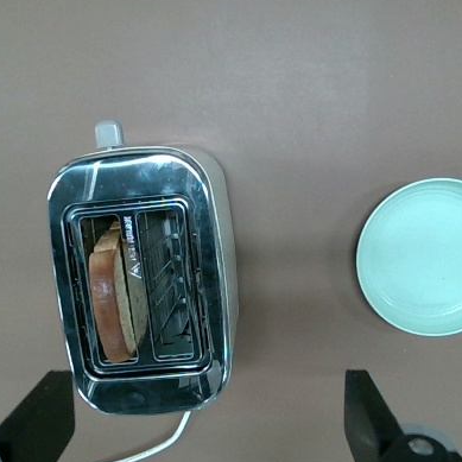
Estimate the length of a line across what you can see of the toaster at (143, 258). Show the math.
True span ≈ 24.6 cm
Edges: (133, 147), (158, 412)
Span in the image = √((158 − 133)² + (412 − 147)²) = 266 px
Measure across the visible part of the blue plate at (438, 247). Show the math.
True span ≈ 19.8 cm
Edges: (437, 178), (437, 335)
Span in the image = 335 − 178 = 157 px
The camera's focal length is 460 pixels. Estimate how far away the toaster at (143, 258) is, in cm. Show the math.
Distance = focal length × true span ÷ span in the image = 460 × 24.6 ÷ 266 = 42.5 cm
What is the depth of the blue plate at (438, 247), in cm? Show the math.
Distance = focal length × true span ÷ span in the image = 460 × 19.8 ÷ 157 = 58.0 cm
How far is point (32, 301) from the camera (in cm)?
61.4
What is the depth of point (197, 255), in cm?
41.1
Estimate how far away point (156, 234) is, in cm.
45.3
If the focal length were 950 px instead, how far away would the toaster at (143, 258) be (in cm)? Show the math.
Distance = focal length × true span ÷ span in the image = 950 × 24.6 ÷ 266 = 87.9 cm
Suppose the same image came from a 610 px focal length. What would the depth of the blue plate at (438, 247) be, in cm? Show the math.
Distance = focal length × true span ÷ span in the image = 610 × 19.8 ÷ 157 = 76.9 cm
